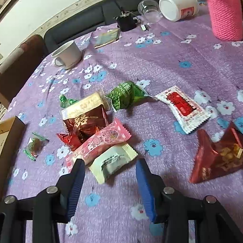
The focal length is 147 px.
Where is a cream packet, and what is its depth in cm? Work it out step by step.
Location: (113, 163)
Opposite edges: (93, 175), (130, 146)
Apparent size = sqrt((130 - 93)^2 + (175 - 146)^2) = 47 px
Physical size: about 5.3 cm
Distance = focal length * physical size / apparent size = 147 * 5.3 / 47 = 16.6 cm
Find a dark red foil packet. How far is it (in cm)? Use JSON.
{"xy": [84, 117], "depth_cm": 19.8}
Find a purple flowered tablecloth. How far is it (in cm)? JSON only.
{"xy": [193, 69], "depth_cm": 18.9}
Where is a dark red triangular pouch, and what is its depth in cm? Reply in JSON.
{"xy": [221, 156], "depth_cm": 9.3}
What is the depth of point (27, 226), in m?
0.16
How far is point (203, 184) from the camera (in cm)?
11.0
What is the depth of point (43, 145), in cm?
25.1
